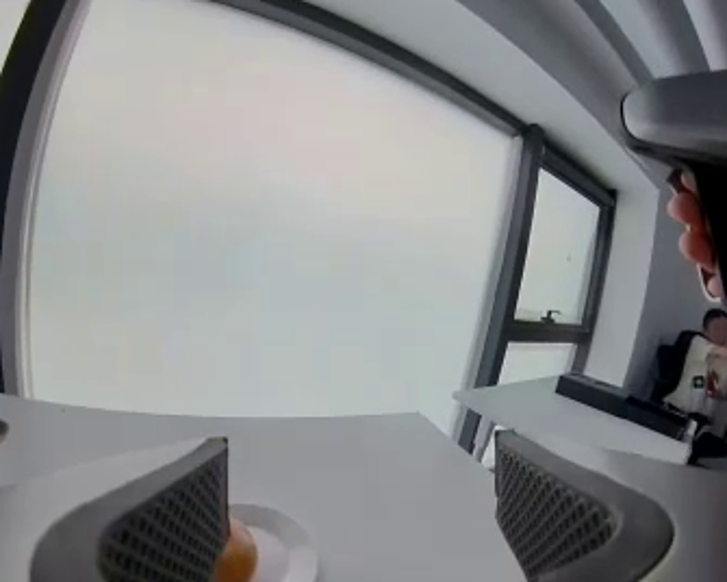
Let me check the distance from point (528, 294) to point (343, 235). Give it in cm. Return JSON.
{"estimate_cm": 95.8}
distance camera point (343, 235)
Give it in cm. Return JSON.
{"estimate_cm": 98.2}
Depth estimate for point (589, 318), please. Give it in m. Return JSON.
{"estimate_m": 1.707}
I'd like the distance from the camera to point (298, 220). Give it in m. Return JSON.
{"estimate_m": 0.907}
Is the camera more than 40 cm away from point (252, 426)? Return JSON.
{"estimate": true}
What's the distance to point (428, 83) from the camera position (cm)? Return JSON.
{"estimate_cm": 97.5}
